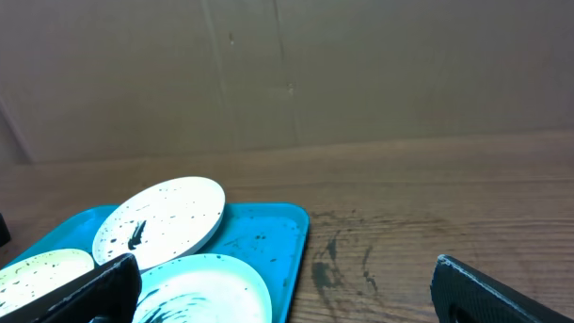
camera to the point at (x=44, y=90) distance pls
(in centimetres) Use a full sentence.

Along the camera's viewing axis, the point at (x=44, y=90) is 75.4 centimetres out.

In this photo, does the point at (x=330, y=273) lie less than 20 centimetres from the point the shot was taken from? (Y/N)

N.

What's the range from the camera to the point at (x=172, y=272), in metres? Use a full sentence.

In this image, the depth of the point at (x=172, y=272) is roughly 0.342 metres.

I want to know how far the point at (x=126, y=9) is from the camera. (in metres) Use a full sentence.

In this image, the depth of the point at (x=126, y=9) is roughly 0.603 metres.

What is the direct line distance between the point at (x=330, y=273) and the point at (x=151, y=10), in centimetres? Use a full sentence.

The 3D distance between the point at (x=330, y=273) and the point at (x=151, y=10) comes to 58.5 centimetres.

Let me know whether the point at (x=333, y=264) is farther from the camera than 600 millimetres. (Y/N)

N.

